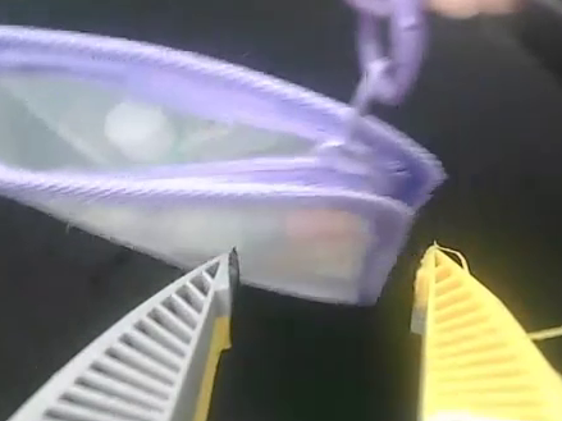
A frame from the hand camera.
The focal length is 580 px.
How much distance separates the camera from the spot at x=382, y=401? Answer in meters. 0.316 m
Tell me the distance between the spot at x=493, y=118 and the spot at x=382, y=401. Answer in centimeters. 26.3 cm
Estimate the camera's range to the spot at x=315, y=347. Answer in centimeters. 33.8 cm
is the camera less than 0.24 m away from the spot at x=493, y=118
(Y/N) N
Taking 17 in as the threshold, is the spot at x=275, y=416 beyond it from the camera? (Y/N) N
